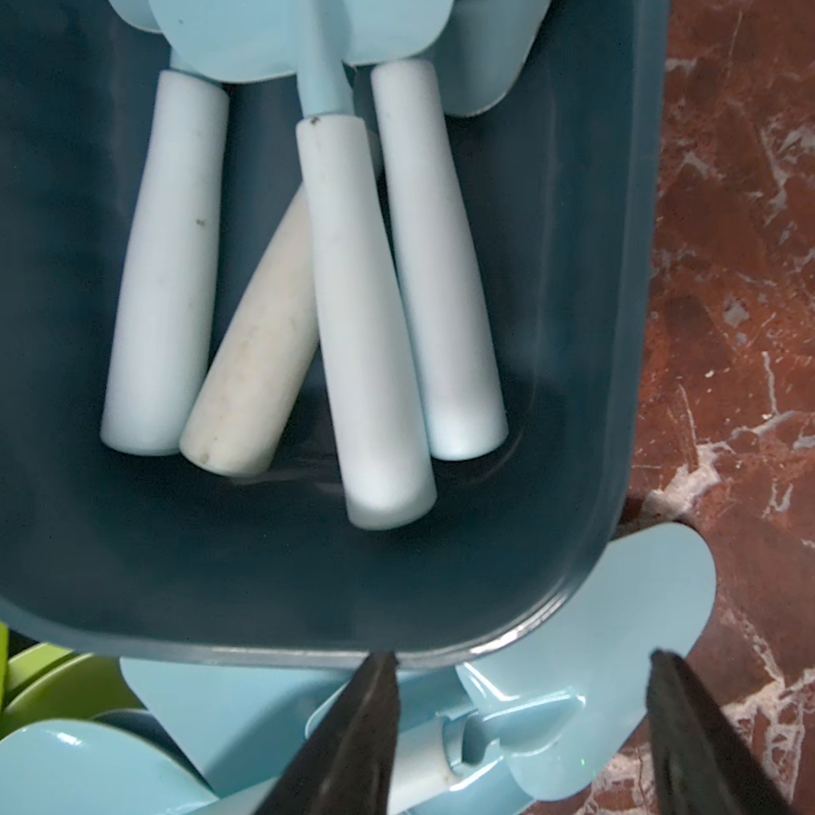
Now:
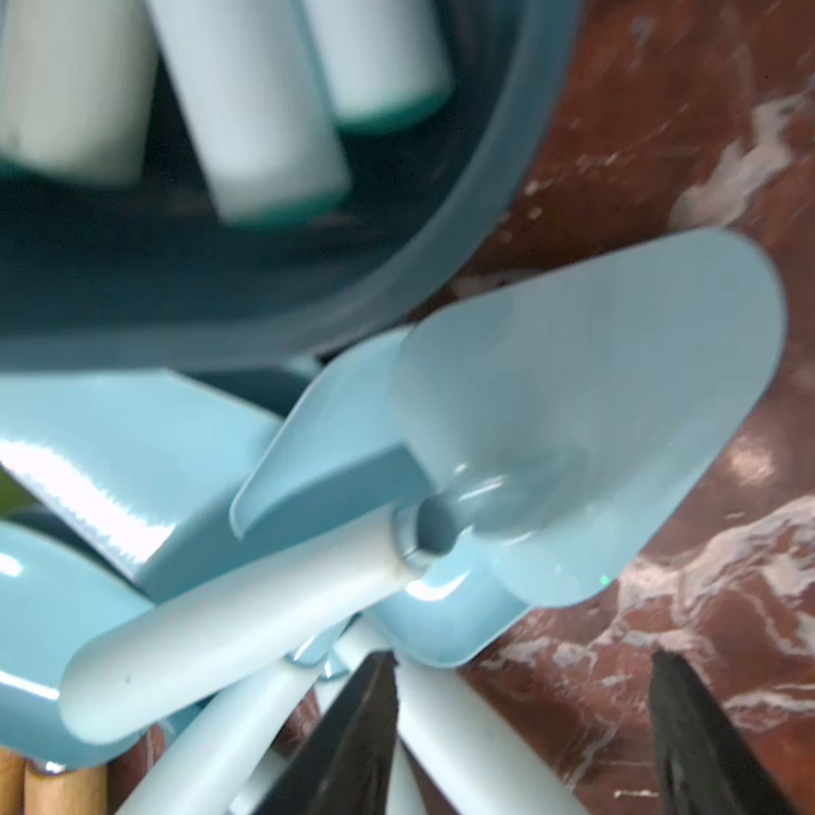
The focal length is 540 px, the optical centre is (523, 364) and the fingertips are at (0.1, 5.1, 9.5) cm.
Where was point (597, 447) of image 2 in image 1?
[593, 677]
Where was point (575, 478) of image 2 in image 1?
[578, 702]
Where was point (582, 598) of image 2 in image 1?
[573, 792]
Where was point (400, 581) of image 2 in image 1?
[447, 784]
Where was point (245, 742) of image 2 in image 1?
out of view
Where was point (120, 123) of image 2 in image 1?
[272, 437]
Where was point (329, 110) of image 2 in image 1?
[429, 451]
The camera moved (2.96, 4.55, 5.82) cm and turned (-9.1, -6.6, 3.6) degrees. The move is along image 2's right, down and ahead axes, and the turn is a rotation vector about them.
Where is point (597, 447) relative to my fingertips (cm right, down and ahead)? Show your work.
Same point in image 1: (593, 677)
Lens distortion: small, but non-square pixels can throw off triangulation
Depth by eye ≈ 11.7 cm
Right of the camera = (x - centre x) * depth / focal length = (597 - 523) * 11.7 / 540 = 1.6 cm
Down from the camera = (y - centre y) * depth / focal length = (447 - 364) * 11.7 / 540 = 1.8 cm
Offset = (right, down, depth) - fingertips = (1.6, 1.8, 11.7) - (0.1, 5.1, 9.5) = (1.5, -3.3, 2.2) cm
Is that point where the fingertips would close? no
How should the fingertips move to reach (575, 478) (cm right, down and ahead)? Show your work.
Same point in image 1: (578, 702)
Lens distortion: small, but non-square pixels can throw off triangulation
Depth by eye ≈ 11.7 cm
Right of the camera ≈ 1.1 cm
Down from the camera ≈ 2.3 cm
Offset = (right, down, depth) - fingertips = (1.1, 2.3, 11.7) - (0.1, 5.1, 9.5) = (1.0, -2.8, 2.2) cm
Is that point where the fingertips would close? no
